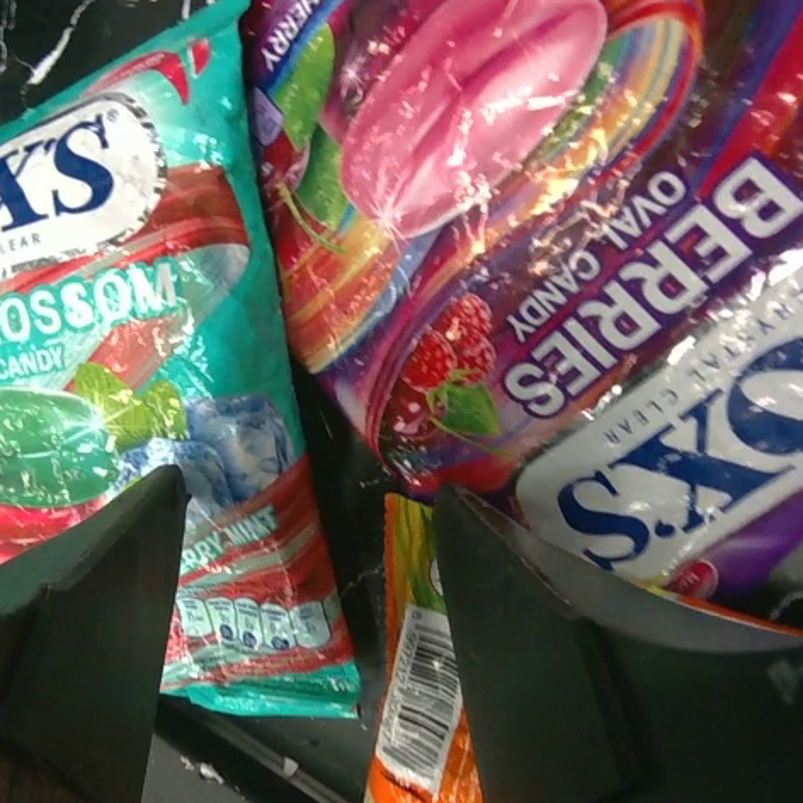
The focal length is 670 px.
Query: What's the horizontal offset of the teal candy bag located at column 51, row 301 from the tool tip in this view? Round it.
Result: 0.05 m to the left
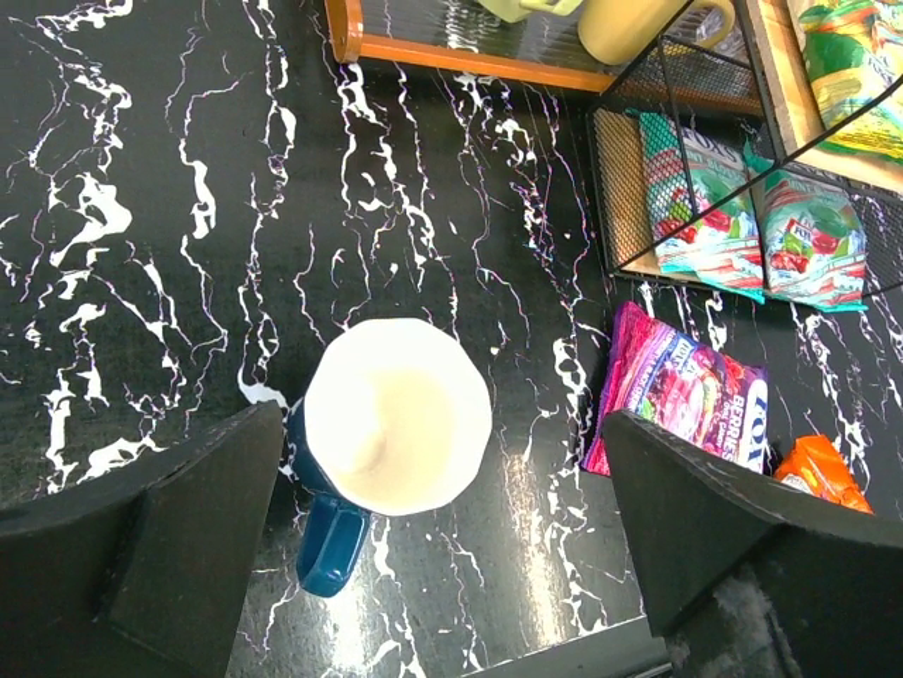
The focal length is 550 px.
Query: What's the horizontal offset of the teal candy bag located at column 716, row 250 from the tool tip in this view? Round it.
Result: 0.22 m to the right
